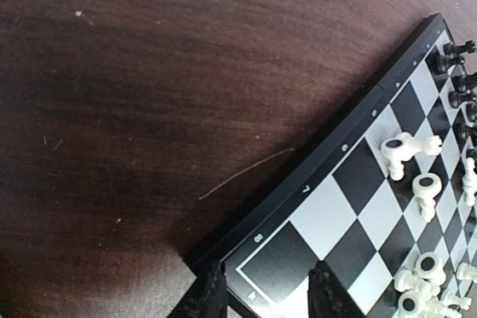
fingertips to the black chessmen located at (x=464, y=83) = right by 17.4 cm, up by 3.4 cm, forward by 14.7 cm
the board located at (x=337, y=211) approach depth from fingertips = 4.6 cm
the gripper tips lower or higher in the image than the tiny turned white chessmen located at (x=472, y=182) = lower
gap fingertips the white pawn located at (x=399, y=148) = 10.1 cm
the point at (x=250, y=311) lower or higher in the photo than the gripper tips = lower
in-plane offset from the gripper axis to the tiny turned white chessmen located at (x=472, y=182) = right by 17.9 cm, down by 4.3 cm
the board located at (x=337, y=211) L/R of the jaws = right
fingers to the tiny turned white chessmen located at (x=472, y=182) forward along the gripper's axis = 10.4 cm
